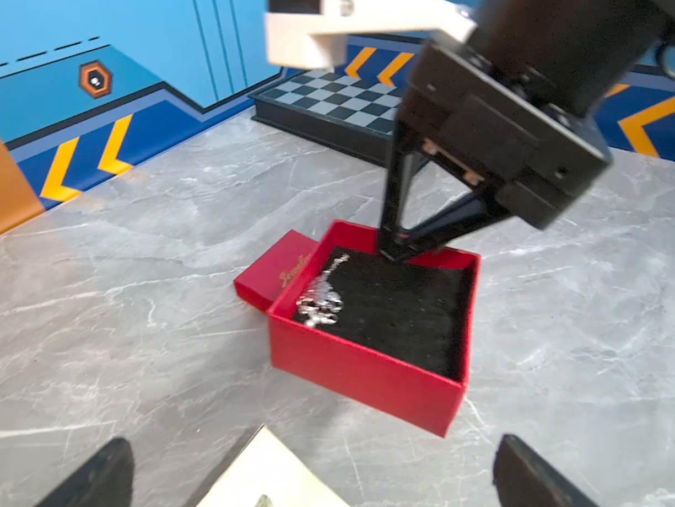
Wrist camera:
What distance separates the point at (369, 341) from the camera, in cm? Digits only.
16.3
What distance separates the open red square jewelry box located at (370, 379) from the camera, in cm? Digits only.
15.7
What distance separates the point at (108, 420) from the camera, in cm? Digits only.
26.8
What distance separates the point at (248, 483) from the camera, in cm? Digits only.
20.6
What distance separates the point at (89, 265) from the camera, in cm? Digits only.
38.6
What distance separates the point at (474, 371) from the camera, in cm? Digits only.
29.3
